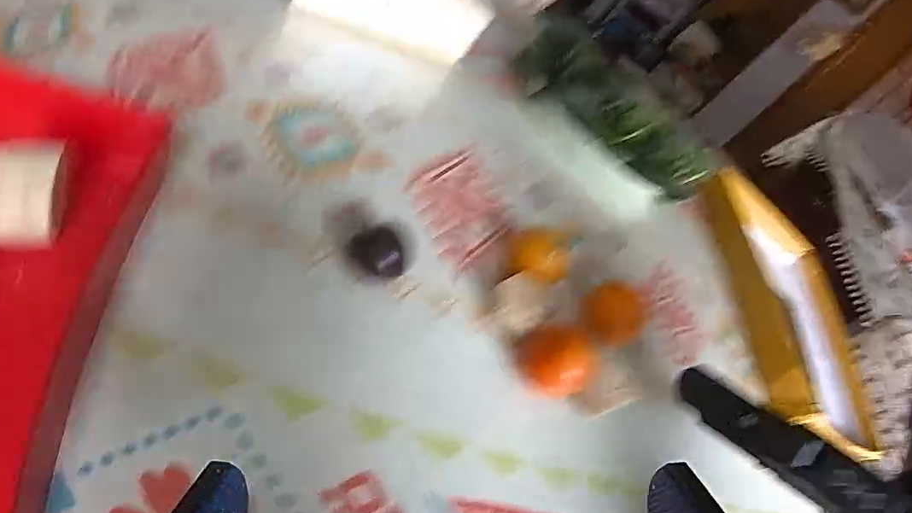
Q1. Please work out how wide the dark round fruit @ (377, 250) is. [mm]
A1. 25 millimeters

